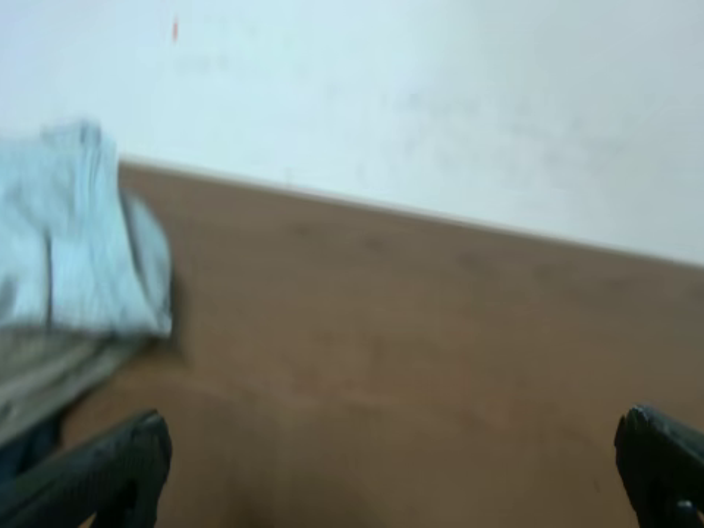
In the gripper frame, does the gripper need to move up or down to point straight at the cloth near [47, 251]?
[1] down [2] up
[1] down
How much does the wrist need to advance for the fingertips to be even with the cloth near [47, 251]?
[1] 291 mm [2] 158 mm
[2] 158 mm
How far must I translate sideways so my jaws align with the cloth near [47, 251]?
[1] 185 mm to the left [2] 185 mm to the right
[1] 185 mm to the left
